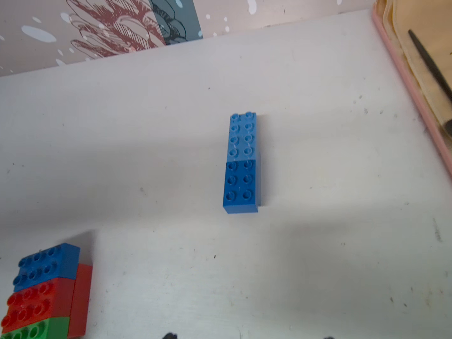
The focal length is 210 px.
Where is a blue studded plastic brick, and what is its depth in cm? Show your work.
Pixel: (51, 263)
Edges: (42, 250), (49, 279)
Size in pixels = √((49 − 42)² + (279 − 250)²) = 30 px
Actual size ≈ 2.8 cm
Depth = focal length × actual size ÷ size in pixels = 210 × 2.8 ÷ 30 = 19.6 cm
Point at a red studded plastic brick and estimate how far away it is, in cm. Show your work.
Pixel: (41, 302)
Edges: (33, 286), (42, 320)
Size in pixels = √((42 − 33)² + (320 − 286)²) = 35 px
Actual size ≈ 3.1 cm
Depth = focal length × actual size ÷ size in pixels = 210 × 3.1 ÷ 35 = 18.6 cm
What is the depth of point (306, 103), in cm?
24.9
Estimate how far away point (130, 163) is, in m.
0.268
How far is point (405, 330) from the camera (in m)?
0.164
